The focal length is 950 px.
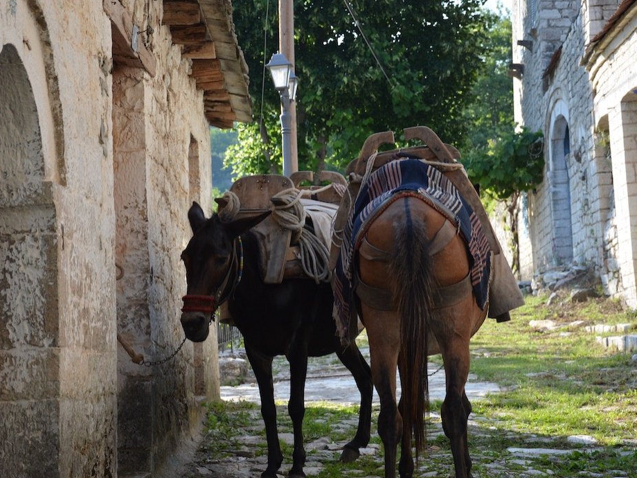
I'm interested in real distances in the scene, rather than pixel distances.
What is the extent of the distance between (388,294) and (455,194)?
72 cm

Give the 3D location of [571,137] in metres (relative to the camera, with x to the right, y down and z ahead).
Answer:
(4.79, -1.92, 17.94)

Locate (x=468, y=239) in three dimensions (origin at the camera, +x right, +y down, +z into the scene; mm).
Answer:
(721, 2, 4555)

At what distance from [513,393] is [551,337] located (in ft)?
16.9

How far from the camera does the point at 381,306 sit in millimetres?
4511

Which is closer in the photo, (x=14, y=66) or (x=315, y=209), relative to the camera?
(x=14, y=66)

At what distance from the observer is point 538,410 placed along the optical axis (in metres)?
8.00

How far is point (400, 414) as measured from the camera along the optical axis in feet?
15.5

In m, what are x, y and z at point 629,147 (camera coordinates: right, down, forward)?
(4.62, -1.37, 14.11)

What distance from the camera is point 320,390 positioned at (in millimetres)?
10625

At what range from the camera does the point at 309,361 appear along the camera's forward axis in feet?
48.2

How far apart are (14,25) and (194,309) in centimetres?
230

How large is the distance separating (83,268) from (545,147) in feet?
58.3

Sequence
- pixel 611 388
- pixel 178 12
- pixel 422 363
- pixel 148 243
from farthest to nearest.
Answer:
pixel 611 388 → pixel 178 12 → pixel 148 243 → pixel 422 363

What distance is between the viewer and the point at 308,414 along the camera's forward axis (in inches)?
330

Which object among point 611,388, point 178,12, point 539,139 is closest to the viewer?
point 178,12

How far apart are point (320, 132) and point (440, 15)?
4.06 m

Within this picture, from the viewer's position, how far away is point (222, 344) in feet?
46.1

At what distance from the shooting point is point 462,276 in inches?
177

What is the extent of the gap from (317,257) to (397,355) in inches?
63.6

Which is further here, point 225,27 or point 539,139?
point 539,139

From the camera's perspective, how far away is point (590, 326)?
1357 centimetres

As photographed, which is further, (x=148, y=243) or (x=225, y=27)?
(x=225, y=27)
